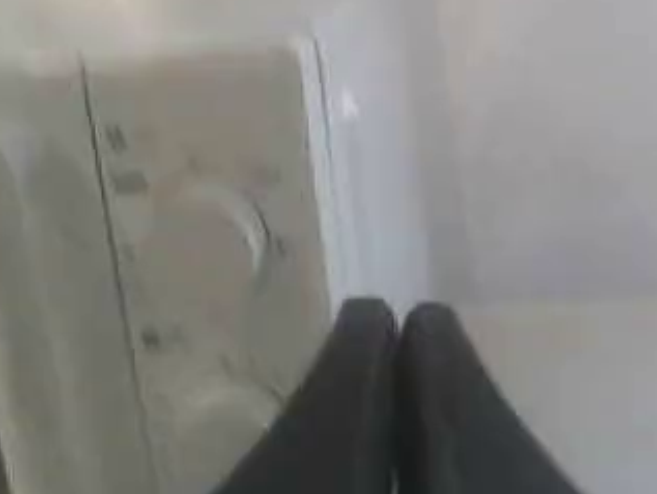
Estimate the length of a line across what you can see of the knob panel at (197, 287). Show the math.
Physical size ≈ 7.7 cm
Endpoints: (124, 296), (325, 272)
Size in pixels = √((325 - 124)² + (296 - 272)²) = 202 px
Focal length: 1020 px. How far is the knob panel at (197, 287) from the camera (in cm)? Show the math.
Depth = focal length · physical size / size in pixels = 1020 · 7.7 / 202 = 38.9 cm
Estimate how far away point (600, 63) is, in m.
0.79
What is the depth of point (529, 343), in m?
0.73
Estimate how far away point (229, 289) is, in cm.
37.8
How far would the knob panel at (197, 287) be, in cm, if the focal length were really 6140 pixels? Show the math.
Depth = focal length · physical size / size in pixels = 6140 · 7.7 / 202 = 234.0 cm
